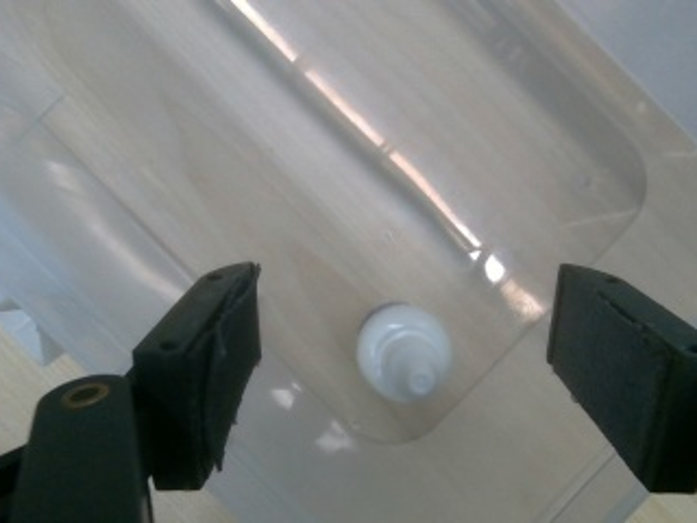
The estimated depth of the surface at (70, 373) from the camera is 20 cm.
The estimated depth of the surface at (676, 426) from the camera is 7 cm.
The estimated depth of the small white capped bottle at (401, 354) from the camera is 20 cm.
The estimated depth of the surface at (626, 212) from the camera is 20 cm.
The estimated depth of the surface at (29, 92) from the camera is 20 cm.
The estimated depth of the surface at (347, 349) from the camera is 20 cm.
